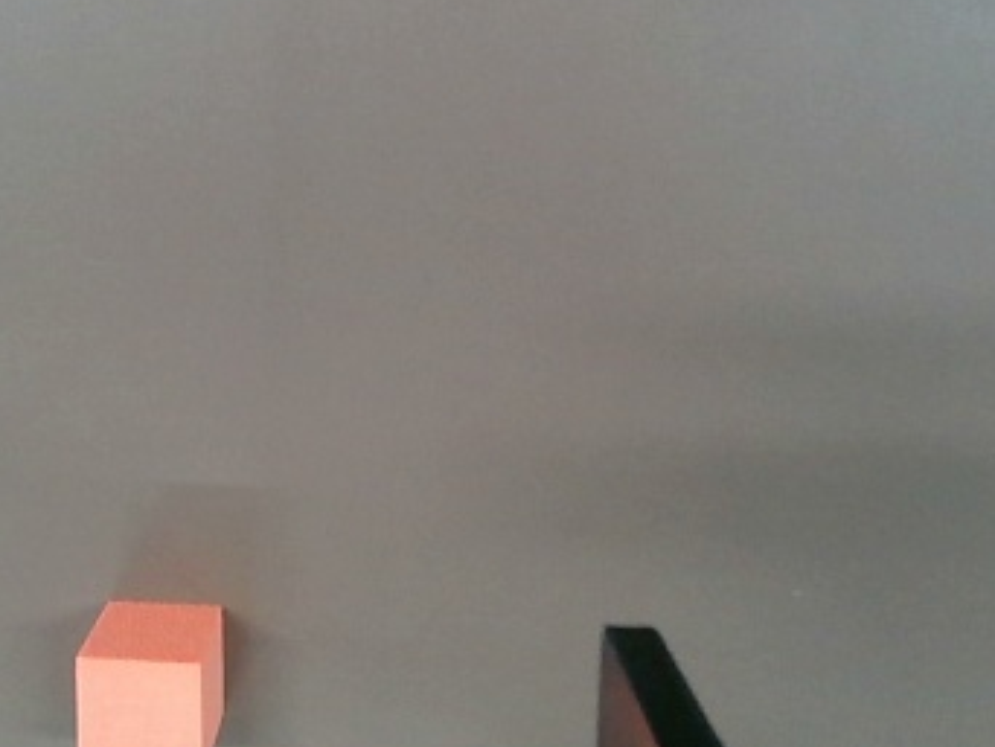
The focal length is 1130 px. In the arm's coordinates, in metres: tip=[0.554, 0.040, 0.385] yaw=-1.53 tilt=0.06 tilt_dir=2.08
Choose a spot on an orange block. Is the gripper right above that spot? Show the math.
Orange block: pixel (149, 693)
Going straight down, the gripper lands at: (368, 246)
Offset right in the image ~ -0.104 m
Offset up in the image ~ -0.206 m
Image right, in the arm's axes = (cos(yaw), sin(yaw)) = (cos(-1.53), sin(-1.53)) = (0.041, -0.999)
Image up, in the arm's axes = (-sin(yaw), cos(yaw)) = (0.999, 0.041)
Move = offset right * image right + offset up * image up = -0.104 * (0.041, -0.999) + (-0.206) * (0.999, 0.041) = (-0.210, 0.095) m
New position = tip + move = (0.554, 0.040) + (-0.210, 0.095) = (0.344, 0.135) m
Length of the move = sqrt((-0.210)**2 + 0.095**2) = 0.230 m
Lined up (within 0.02 m)? 0.230 >= 0.02, so no
